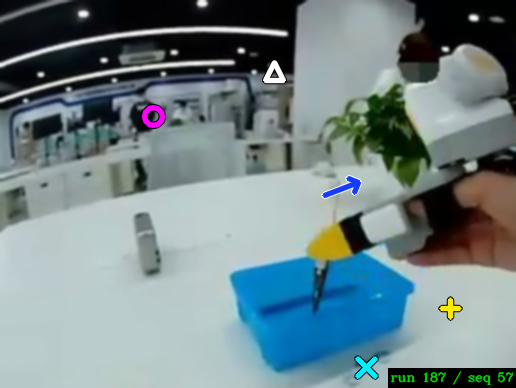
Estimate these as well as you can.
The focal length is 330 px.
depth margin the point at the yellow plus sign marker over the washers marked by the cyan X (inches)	2.7
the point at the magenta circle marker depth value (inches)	188.3
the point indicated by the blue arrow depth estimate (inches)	40.5
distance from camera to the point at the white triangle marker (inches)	201.4
